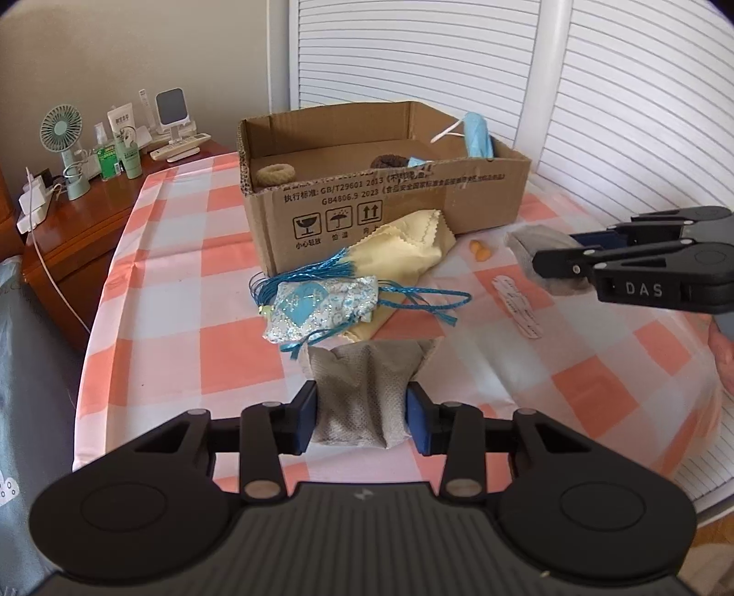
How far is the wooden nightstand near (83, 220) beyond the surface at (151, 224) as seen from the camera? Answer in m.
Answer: Approximately 0.125 m
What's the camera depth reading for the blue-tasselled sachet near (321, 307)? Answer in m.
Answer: Approximately 0.213 m
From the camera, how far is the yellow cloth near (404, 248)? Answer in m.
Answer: Approximately 0.258 m
